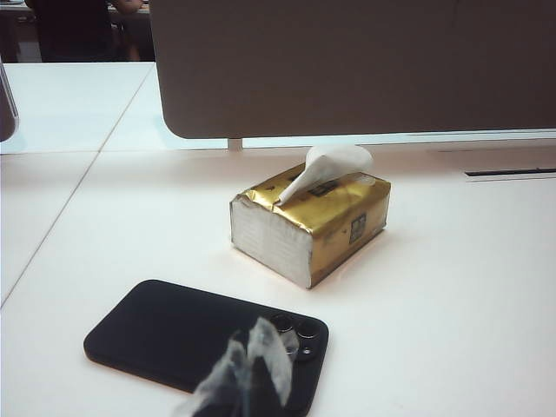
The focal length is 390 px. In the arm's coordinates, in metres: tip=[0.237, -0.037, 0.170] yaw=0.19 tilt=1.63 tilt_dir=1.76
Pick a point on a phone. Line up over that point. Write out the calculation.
Phone: at (195, 340)
Where the gripper would land: below the picture
Error right in the picture ≈ -0.056 m
Error up in the picture ≈ 0.140 m
Picture right, in the arm's axes = (cos(yaw), sin(yaw)) = (cos(0.19), sin(0.19)) = (0.982, 0.189)
Picture up, in the arm's axes = (-sin(yaw), cos(yaw)) = (-0.189, 0.982)
Move = error right × picture right + error up × picture up = -0.056 × (0.982, 0.189) + 0.140 × (-0.189, 0.982) = (-0.081, 0.127) m
Goal = tip + move = (0.237, -0.037) + (-0.081, 0.127) = (0.156, 0.090) m
Length of the move = √((-0.081)² + 0.127²) = 0.151 m
Lined up already (within 0.02 m)? 0.151 ≥ 0.02, so no
